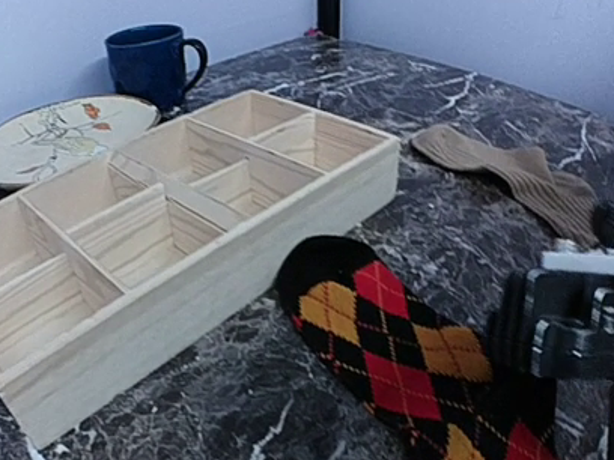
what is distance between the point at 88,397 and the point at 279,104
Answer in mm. 293 mm
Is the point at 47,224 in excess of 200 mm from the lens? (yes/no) yes
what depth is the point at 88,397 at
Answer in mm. 232 mm
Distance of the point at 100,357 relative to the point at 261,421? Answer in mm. 85 mm
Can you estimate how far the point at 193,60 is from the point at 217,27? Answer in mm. 69 mm
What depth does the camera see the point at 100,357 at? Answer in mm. 228 mm
